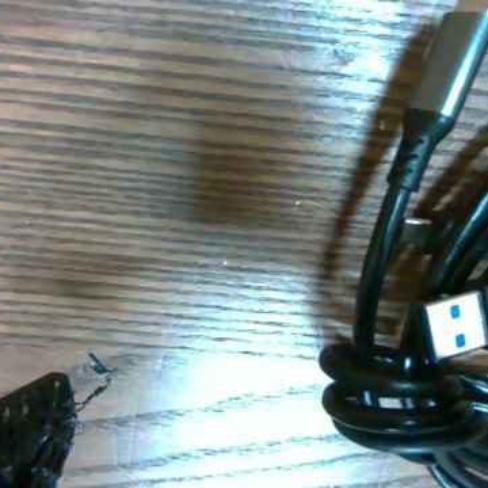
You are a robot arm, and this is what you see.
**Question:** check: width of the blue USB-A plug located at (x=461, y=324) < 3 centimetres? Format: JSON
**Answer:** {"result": true}

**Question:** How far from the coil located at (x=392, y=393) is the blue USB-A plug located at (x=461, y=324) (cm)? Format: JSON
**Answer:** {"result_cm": 2.3}

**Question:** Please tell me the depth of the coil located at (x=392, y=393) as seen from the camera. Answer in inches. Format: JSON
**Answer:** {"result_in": 3.8}

